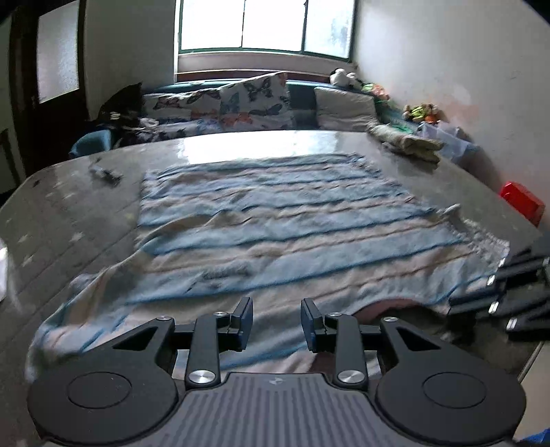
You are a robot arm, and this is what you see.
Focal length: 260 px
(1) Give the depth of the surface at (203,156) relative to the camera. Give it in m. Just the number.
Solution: 0.484
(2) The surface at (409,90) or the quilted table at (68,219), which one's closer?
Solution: quilted table at (68,219)
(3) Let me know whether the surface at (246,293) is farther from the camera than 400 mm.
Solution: no
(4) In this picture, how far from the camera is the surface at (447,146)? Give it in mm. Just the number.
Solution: 1479
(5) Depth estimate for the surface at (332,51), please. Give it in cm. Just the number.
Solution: 247.2
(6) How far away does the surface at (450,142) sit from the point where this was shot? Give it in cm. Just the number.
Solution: 144.4
